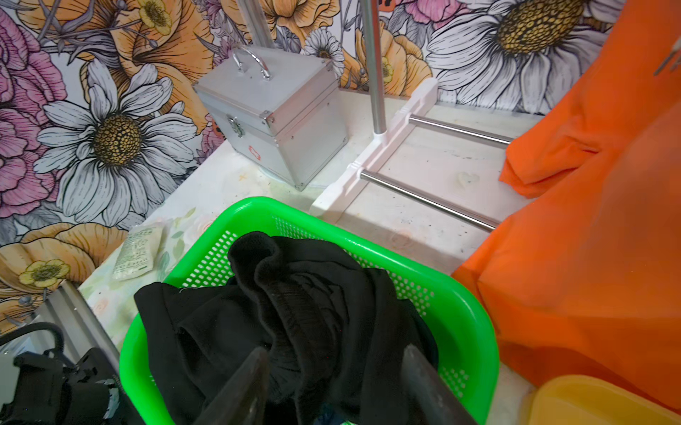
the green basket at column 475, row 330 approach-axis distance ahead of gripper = 92 mm
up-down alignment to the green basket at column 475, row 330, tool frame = down by 92 mm
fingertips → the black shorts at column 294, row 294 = 154 mm
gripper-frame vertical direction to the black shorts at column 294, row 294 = down
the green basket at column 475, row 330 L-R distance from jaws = right by 128 mm
